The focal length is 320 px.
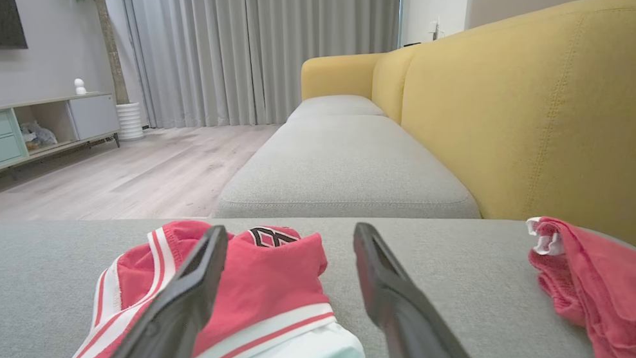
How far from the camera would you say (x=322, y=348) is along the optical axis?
0.646 feet

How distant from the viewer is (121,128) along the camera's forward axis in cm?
297.8

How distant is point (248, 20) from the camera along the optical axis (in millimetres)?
3440

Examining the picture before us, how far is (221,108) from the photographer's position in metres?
3.732

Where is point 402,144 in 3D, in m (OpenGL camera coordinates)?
(0.237, 0.096, -0.950)

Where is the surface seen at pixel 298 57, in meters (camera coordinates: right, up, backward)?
(-0.220, 1.296, -3.533)

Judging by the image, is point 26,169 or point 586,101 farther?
point 26,169

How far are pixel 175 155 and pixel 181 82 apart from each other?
1.615 meters

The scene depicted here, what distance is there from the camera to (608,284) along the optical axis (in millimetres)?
233

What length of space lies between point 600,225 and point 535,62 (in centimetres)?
29.3

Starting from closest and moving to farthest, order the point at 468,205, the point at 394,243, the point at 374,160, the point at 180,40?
the point at 394,243 → the point at 468,205 → the point at 374,160 → the point at 180,40

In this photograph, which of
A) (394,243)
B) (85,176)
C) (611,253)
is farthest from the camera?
(85,176)

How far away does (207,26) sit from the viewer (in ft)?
11.390

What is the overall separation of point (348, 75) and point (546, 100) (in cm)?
231.2

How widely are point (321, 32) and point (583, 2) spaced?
3.190 metres

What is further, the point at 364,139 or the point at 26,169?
the point at 26,169

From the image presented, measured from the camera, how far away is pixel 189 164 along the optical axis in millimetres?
2185

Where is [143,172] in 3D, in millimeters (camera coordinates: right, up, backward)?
(-1152, 44, -2002)

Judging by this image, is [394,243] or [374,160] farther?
[374,160]

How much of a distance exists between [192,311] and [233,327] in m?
0.131

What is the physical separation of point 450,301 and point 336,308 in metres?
0.102

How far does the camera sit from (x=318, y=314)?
222mm

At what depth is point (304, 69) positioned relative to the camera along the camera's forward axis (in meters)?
2.827
